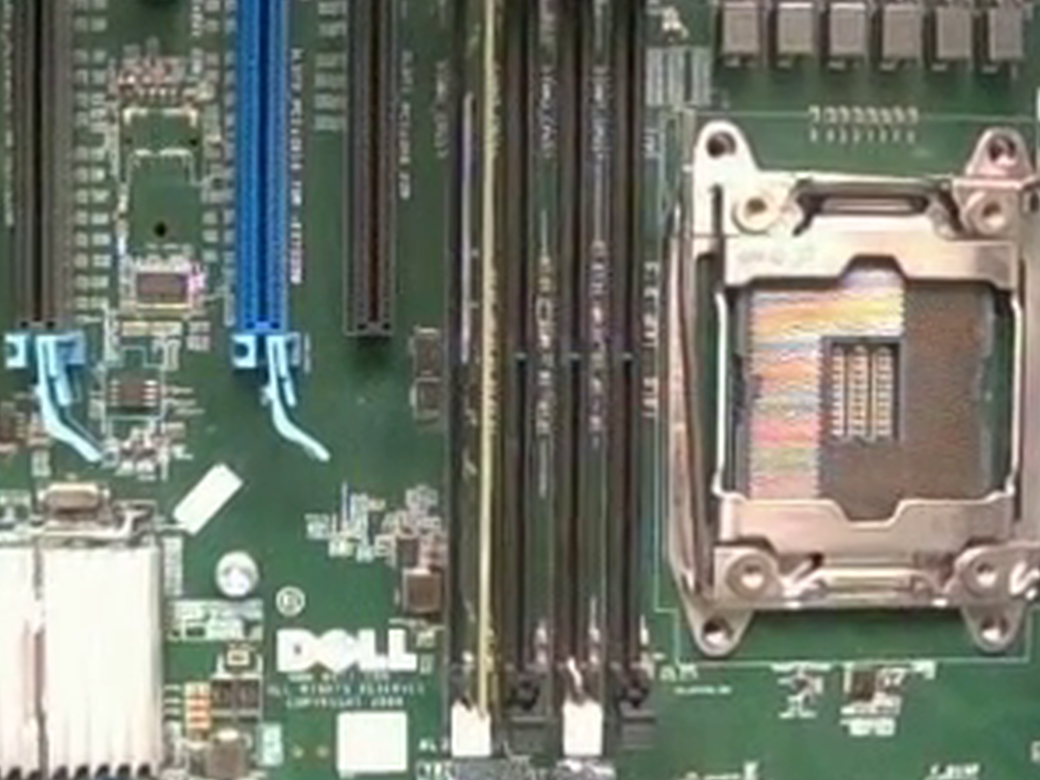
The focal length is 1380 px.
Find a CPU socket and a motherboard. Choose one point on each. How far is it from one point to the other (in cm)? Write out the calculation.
CPU socket: at (852, 316), depth ≈ 26.8 cm
Motherboard: at (502, 323), depth ≈ 26.3 cm
Difference in the image plane ≈ 6.8 cm
Depth difference = 26.8 - 26.3 = 0.5 cm
Distance = √(difference in the image plane² + depth difference²) = √(6.8² + 0.5²) = 6.8 cm
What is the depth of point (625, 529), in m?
0.266
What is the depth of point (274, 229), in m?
0.257
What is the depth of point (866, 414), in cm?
26.9
